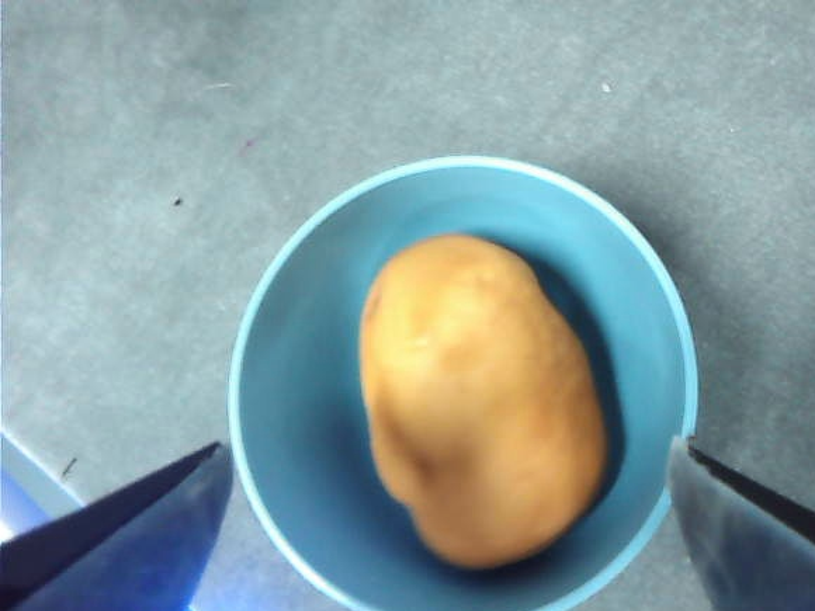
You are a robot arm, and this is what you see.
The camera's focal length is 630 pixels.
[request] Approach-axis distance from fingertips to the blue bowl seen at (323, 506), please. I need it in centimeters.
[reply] 3.3 centimeters
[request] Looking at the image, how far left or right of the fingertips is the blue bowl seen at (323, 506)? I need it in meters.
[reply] left 0.038 meters
